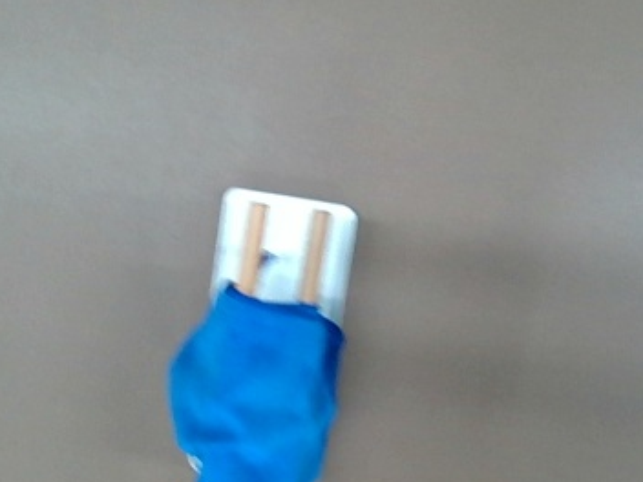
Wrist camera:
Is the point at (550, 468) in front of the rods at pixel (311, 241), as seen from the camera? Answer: No
